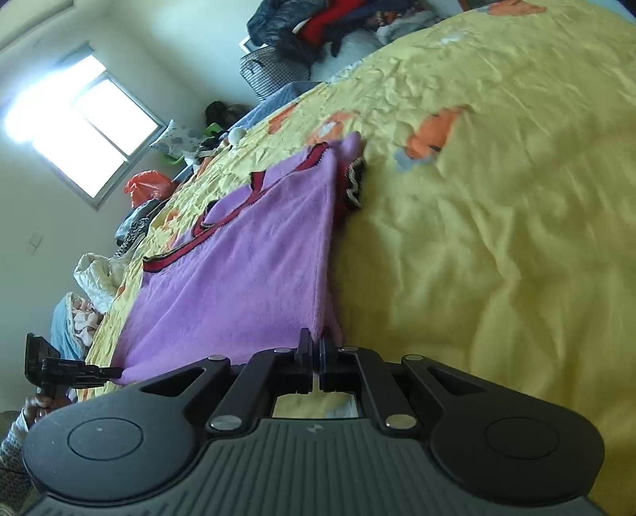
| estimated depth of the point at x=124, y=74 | 2073 millimeters. |
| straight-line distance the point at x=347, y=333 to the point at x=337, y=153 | 199 millimeters. |
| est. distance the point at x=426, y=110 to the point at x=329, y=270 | 189 millimeters. |
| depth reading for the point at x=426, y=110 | 248 millimeters. |
